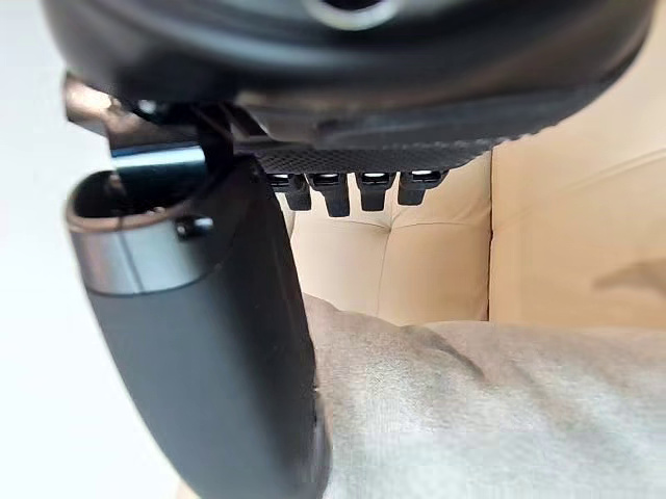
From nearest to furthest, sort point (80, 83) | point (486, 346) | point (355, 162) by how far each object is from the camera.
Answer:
point (80, 83) < point (355, 162) < point (486, 346)

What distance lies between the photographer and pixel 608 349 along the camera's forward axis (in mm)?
119

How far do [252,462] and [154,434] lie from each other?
2.1cm

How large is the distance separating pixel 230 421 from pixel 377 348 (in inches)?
2.86

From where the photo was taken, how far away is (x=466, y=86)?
4.5 centimetres

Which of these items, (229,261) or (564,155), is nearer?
(229,261)

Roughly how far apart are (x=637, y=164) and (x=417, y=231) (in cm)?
26.9

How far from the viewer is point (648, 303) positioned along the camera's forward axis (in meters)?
0.262

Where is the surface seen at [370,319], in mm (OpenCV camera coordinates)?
(14, 29, 140)

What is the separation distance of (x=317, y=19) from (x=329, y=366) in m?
0.108

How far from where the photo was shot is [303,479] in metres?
0.077

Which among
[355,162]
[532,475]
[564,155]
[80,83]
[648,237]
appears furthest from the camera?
[564,155]

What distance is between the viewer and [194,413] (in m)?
0.060

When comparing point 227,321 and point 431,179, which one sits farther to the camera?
point 431,179

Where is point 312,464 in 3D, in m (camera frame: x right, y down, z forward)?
(-0.007, 0.054, 0.081)

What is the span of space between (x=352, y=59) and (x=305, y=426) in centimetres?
7.8

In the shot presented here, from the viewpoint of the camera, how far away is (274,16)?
0.038 metres

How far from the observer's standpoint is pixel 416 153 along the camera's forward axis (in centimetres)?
7.0

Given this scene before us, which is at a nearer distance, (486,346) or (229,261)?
(229,261)

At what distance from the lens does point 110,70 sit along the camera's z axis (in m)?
0.042

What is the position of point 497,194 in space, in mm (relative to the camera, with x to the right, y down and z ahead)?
(255, -96, 507)

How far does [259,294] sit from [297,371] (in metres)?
0.025

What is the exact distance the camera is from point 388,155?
7.1 centimetres
